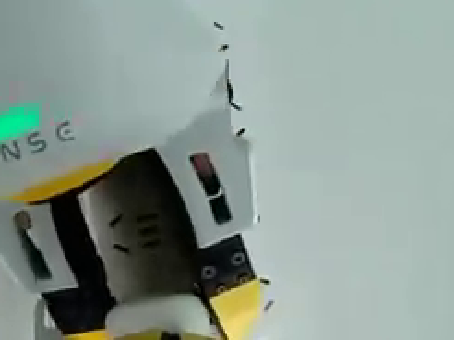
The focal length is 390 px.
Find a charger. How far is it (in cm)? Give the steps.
Location: (159, 313)
Edges: (107, 317), (209, 315)
Apparent size = sqrt((209 - 107)^2 + (317 - 315)^2) = 102 px
Physical size ≈ 3.6 cm
Distance = focal length * physical size / apparent size = 390 * 3.6 / 102 = 13.8 cm
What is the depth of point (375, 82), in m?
0.251
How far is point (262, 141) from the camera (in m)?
0.226
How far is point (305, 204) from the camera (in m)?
0.229
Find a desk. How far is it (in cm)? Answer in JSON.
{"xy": [412, 133], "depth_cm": 25.5}
